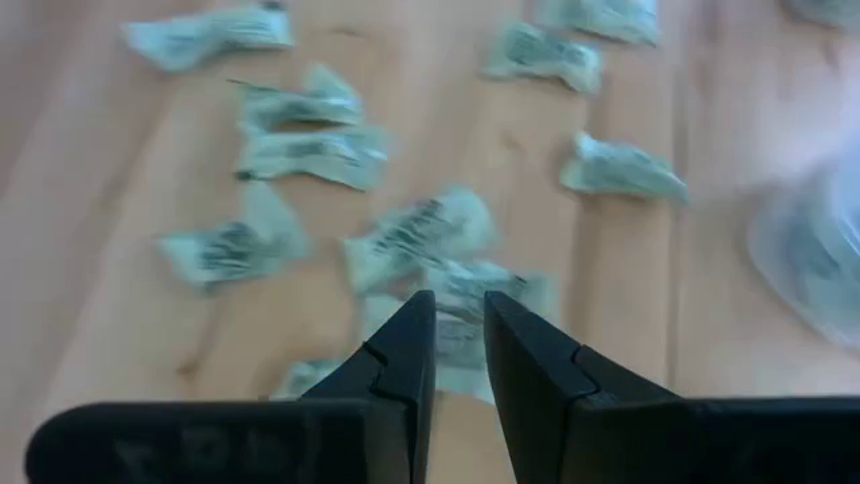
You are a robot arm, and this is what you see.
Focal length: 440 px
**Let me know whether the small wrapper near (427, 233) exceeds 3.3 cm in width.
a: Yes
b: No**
b

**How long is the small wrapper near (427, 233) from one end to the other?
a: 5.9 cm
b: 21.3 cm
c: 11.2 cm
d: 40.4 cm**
a

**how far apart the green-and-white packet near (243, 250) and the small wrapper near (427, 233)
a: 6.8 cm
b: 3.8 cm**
a

